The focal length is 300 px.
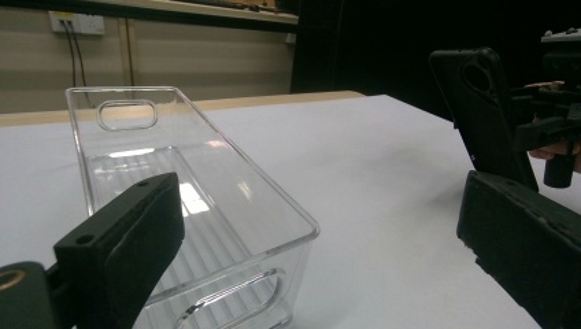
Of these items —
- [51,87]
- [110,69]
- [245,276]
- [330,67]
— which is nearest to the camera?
[245,276]

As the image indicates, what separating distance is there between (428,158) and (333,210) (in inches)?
9.23

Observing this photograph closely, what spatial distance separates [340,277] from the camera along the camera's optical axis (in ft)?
0.74

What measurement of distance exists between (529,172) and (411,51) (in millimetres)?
1057

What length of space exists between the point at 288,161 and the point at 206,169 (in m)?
0.12

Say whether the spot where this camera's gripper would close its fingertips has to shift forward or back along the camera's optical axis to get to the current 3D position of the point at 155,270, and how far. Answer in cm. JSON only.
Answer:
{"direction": "back", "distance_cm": 3.9}

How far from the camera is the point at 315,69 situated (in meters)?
1.58

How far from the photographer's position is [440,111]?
112.2cm

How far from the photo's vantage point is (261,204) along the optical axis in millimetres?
204

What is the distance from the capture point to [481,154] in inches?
12.75

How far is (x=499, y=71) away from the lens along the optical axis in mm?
235

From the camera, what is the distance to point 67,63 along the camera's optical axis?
3.992 ft

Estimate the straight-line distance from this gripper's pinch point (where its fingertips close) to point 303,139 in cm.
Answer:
33.2

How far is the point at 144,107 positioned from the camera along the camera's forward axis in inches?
12.87

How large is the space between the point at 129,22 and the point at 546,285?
5.241 ft

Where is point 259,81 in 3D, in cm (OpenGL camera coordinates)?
(-20.1, 52.9, -190.3)

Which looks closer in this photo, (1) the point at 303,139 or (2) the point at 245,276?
(2) the point at 245,276

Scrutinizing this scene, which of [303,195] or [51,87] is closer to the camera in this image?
[303,195]

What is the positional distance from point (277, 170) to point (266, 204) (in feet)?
0.51

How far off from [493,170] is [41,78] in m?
1.54

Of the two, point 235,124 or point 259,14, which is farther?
point 259,14

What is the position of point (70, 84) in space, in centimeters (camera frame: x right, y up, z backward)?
(-94.1, 34.1, -125.7)

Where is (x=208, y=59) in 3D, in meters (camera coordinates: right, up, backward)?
(-0.449, 0.572, -1.621)

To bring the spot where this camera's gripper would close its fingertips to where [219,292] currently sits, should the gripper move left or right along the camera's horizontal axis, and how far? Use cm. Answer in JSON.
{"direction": "left", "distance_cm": 4.1}

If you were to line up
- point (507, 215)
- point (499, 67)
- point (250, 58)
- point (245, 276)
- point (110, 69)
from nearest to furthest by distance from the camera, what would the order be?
point (507, 215), point (245, 276), point (499, 67), point (110, 69), point (250, 58)

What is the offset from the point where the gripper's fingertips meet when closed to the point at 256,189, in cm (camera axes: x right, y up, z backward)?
(-3.3, -1.0, -9.0)

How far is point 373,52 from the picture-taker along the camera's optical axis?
136.2 cm
